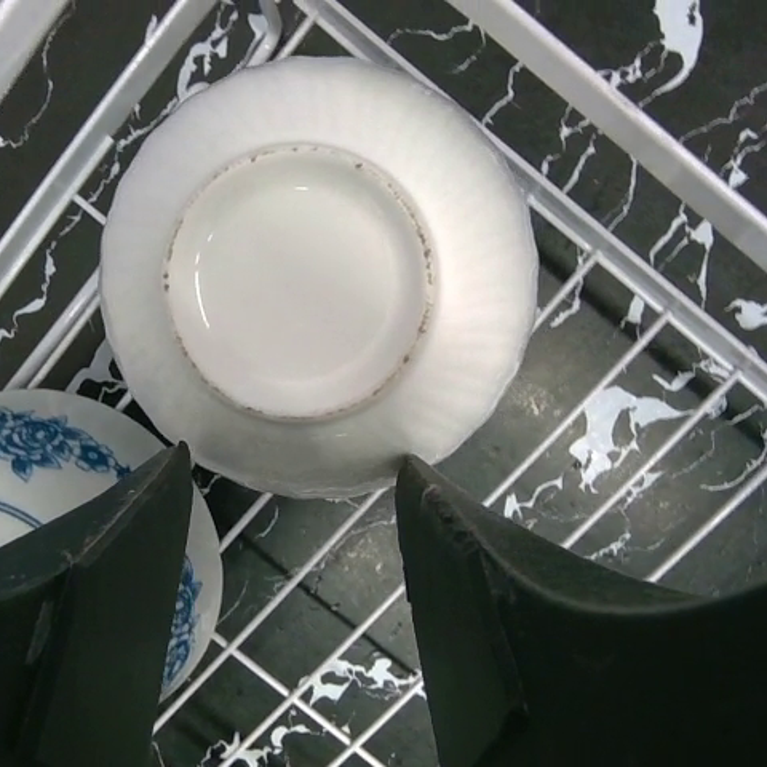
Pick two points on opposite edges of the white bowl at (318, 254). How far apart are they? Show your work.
Real span ≈ 9.8 cm
Edges: (124, 373), (511, 180)
Span in the image = √((511 - 124)² + (373 - 180)²) = 432 px
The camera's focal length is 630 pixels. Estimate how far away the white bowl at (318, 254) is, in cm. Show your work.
Distance = focal length · real span / span in the image = 630 · 9.8 / 432 = 14.3 cm
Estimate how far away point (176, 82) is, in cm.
22.4
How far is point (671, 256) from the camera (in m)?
0.217
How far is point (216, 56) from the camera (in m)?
0.221
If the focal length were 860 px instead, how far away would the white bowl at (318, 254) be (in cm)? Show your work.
Distance = focal length · real span / span in the image = 860 · 9.8 / 432 = 19.5 cm
